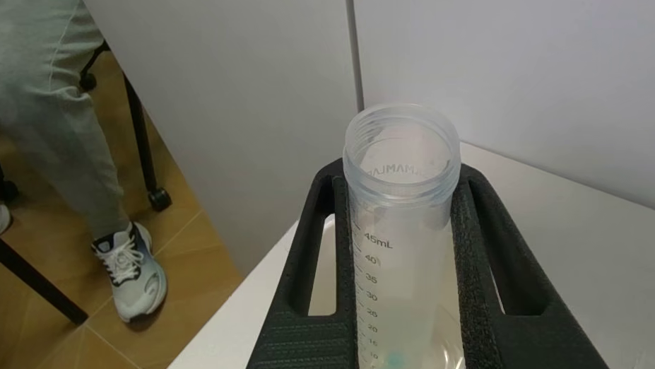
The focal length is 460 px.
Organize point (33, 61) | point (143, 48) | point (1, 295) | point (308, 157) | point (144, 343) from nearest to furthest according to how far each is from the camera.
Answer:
point (308, 157), point (143, 48), point (33, 61), point (144, 343), point (1, 295)

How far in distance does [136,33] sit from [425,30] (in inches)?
16.19

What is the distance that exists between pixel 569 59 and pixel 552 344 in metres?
0.218

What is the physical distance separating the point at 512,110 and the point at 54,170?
968mm

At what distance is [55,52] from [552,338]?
1044mm

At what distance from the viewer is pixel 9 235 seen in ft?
4.477

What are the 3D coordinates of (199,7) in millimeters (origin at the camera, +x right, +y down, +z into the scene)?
(-120, -167, 441)

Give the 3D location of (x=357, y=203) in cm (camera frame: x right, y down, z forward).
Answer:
(0.8, 0.5, 11.8)

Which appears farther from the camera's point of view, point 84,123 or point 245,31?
point 84,123

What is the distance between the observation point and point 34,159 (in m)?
0.957

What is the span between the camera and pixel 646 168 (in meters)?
0.255

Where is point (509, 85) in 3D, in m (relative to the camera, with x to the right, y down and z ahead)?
(0.113, -0.061, 0.274)

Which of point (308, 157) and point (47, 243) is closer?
point (308, 157)

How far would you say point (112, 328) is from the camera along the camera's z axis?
1.106 meters

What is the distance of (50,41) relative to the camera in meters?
0.910

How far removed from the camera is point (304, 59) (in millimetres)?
386

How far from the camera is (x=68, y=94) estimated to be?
91.2cm

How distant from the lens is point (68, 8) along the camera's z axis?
95.1 cm

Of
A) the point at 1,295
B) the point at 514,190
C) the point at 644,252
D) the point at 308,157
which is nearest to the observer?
the point at 644,252

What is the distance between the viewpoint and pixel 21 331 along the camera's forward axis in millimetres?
1147

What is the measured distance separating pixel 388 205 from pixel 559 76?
19.3cm

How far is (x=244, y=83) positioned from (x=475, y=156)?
0.267 m

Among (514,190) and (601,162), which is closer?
(601,162)
